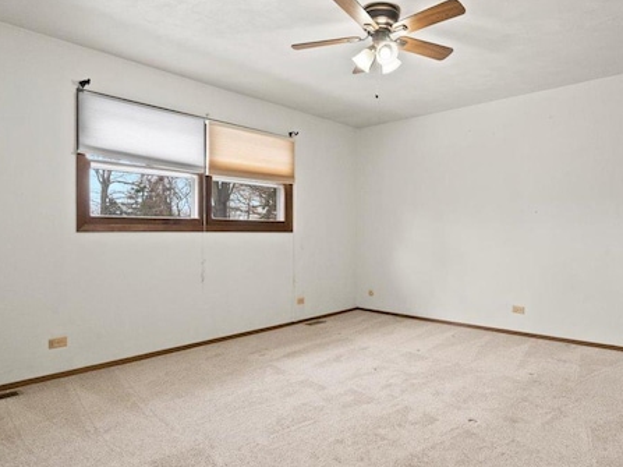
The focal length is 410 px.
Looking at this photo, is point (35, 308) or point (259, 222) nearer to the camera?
point (35, 308)

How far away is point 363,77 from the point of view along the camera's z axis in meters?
4.04

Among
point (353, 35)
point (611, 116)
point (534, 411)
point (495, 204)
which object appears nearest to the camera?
point (534, 411)

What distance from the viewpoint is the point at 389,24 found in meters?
2.72

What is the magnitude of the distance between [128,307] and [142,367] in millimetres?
553

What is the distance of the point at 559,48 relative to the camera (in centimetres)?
332

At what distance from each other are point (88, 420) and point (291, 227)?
310 cm

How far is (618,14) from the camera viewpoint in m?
2.77

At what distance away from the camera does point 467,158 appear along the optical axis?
495 centimetres

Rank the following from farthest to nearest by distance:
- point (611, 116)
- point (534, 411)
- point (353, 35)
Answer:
point (611, 116) → point (353, 35) → point (534, 411)

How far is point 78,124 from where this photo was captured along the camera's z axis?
11.3 ft

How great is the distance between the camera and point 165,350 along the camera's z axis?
12.9ft

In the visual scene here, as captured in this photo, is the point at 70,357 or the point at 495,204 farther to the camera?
the point at 495,204

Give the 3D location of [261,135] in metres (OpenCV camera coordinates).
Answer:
(-0.58, -1.13, 4.82)

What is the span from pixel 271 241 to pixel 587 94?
3.70 m

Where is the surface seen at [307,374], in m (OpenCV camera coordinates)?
(-0.03, 1.15, 3.31)

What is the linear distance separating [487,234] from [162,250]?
3.60 metres

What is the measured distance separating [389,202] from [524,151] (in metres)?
1.85

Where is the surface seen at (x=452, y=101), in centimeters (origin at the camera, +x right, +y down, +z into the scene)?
(165, -154, 474)

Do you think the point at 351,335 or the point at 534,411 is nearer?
the point at 534,411

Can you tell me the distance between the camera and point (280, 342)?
431cm

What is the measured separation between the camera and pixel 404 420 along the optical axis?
8.05 ft

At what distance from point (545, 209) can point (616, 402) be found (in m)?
2.23
